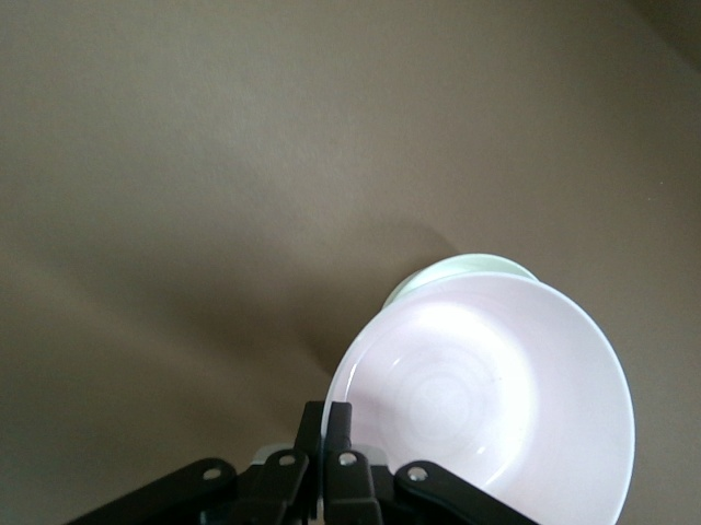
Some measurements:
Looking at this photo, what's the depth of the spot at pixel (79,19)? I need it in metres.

0.225

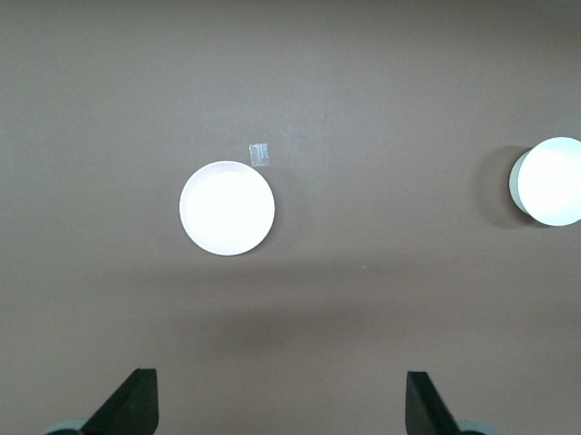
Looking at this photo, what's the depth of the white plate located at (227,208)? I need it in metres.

0.572

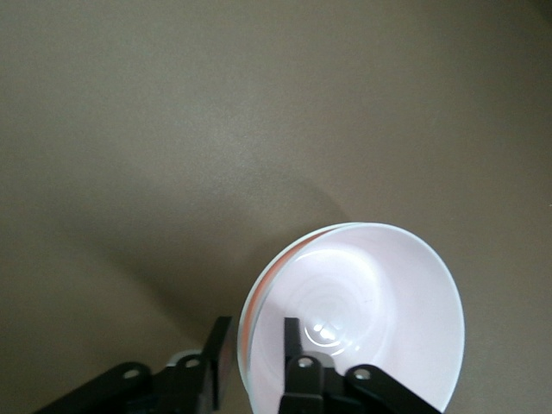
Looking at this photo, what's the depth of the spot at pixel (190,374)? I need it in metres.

0.110

